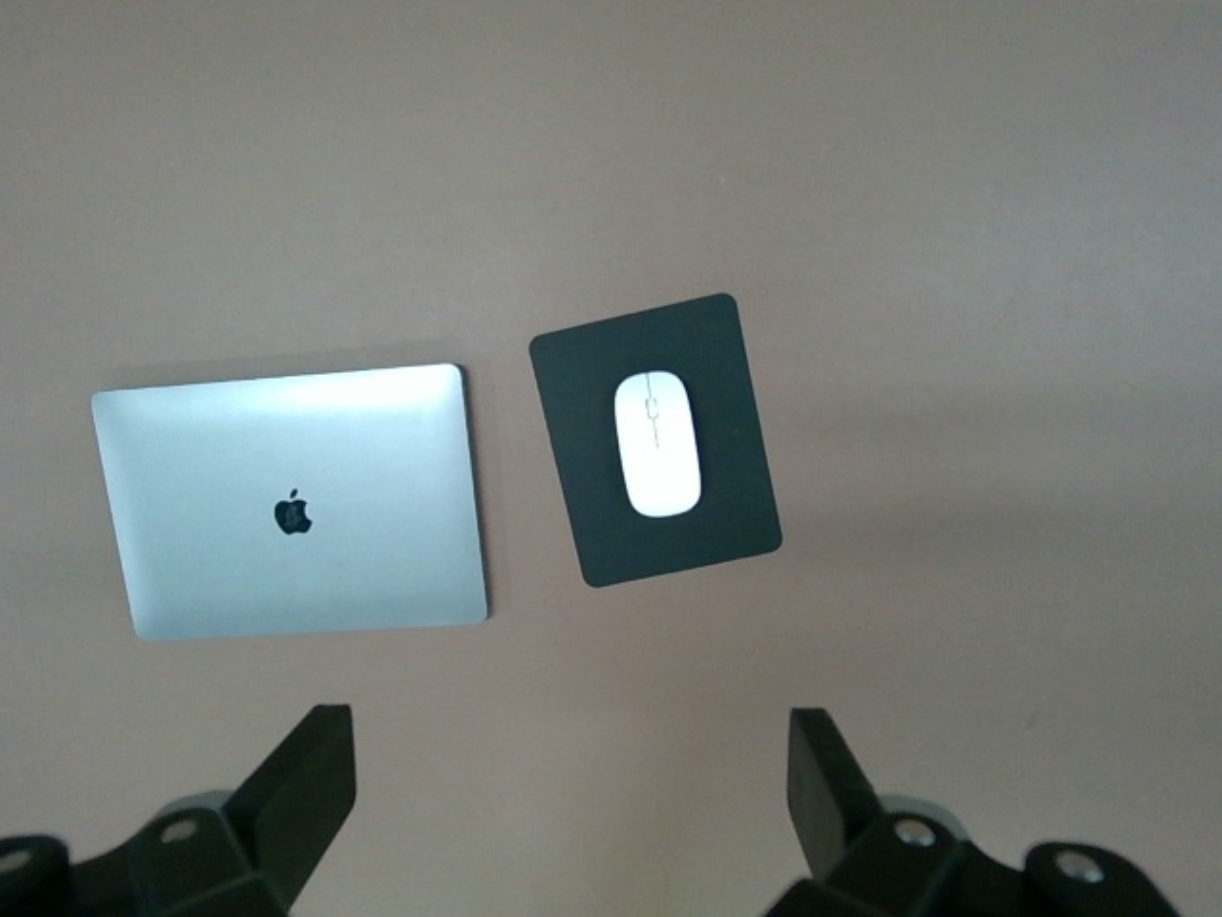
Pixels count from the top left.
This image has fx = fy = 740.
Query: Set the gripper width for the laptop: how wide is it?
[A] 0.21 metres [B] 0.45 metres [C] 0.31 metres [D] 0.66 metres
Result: [A] 0.21 metres
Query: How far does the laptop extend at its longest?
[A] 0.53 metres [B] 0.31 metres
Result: [B] 0.31 metres
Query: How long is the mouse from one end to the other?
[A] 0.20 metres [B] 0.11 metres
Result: [B] 0.11 metres
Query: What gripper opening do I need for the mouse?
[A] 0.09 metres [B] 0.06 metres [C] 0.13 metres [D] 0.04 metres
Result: [B] 0.06 metres
